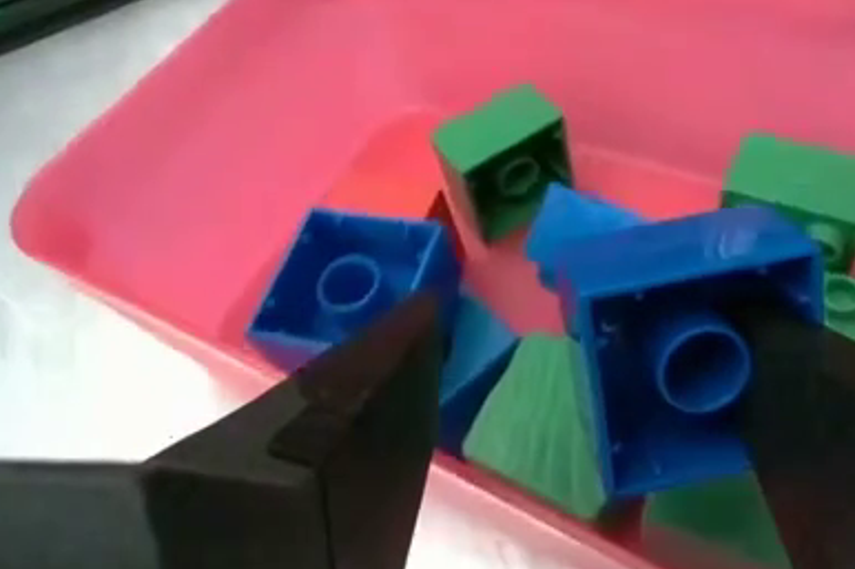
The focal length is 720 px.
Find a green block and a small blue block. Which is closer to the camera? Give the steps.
Green block: at (503, 156), depth ≈ 18.8 cm
Small blue block: at (652, 277), depth ≈ 9.7 cm
Comparison: 9.7 < 18.8
Closer to the camera: small blue block
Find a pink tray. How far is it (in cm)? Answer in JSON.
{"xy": [399, 18], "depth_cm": 23.0}
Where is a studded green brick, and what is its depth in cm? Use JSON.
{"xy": [528, 441], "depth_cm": 13.3}
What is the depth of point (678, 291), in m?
0.104
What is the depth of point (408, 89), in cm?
24.3
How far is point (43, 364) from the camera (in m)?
0.212
